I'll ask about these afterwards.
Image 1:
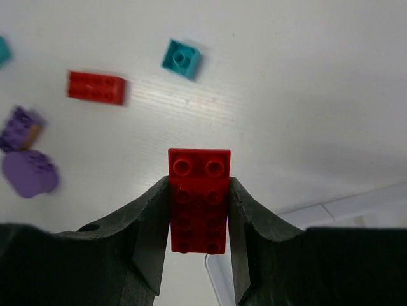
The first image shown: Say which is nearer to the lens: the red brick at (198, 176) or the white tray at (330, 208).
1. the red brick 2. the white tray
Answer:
1
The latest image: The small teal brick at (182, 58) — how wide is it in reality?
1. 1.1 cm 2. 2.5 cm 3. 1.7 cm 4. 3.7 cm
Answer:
4
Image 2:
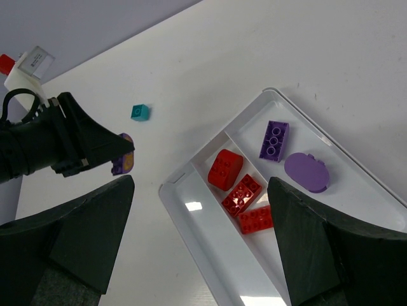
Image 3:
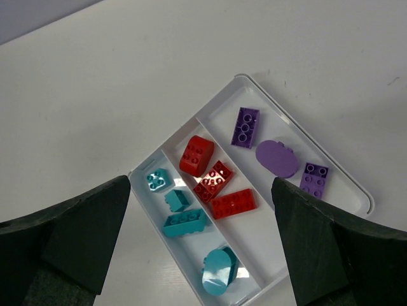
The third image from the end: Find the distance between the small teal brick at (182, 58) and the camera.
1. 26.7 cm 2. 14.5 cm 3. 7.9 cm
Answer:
1
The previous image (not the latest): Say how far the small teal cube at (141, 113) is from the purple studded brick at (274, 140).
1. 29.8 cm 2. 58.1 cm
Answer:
1
